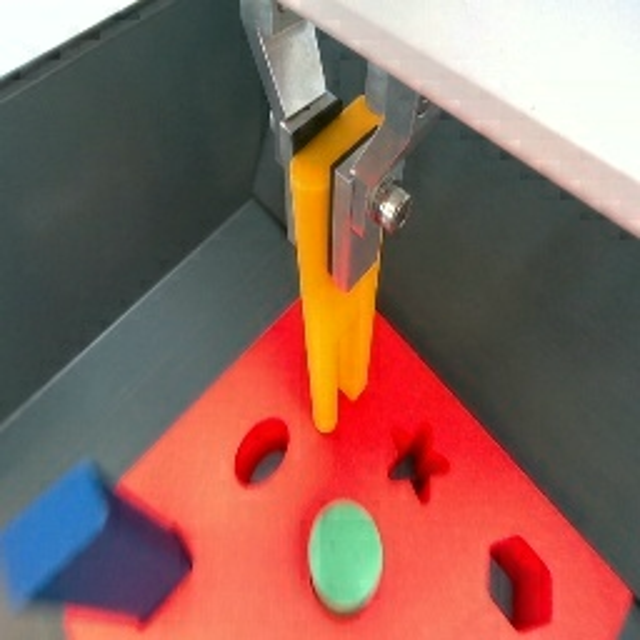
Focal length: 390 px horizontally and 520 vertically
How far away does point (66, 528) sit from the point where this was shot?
About 5.1 inches.
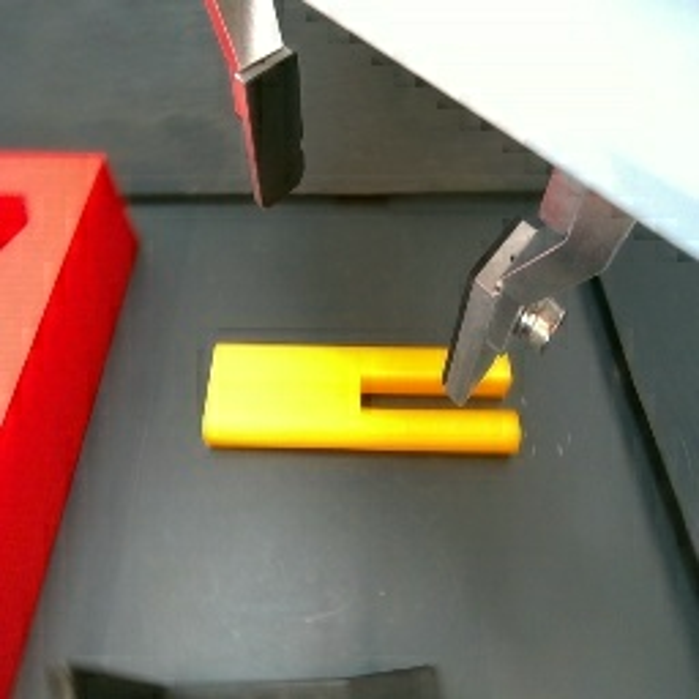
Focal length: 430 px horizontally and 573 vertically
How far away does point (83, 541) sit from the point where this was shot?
About 7.6 inches.
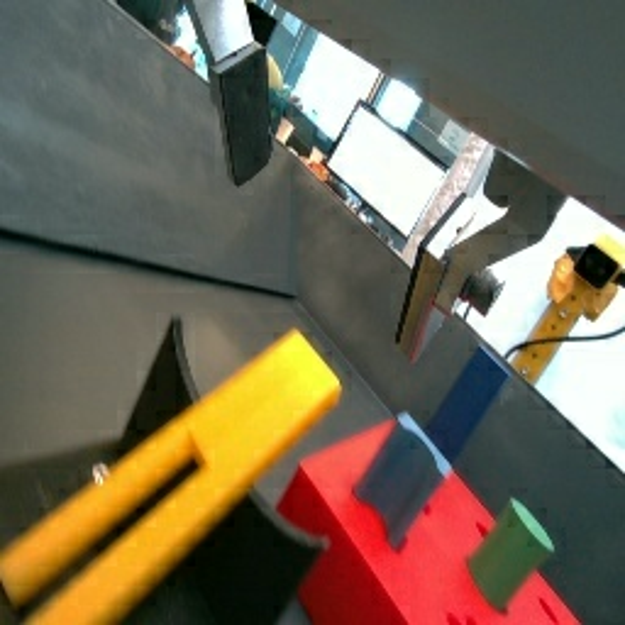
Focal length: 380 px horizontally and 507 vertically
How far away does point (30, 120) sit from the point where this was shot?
About 12.2 inches.
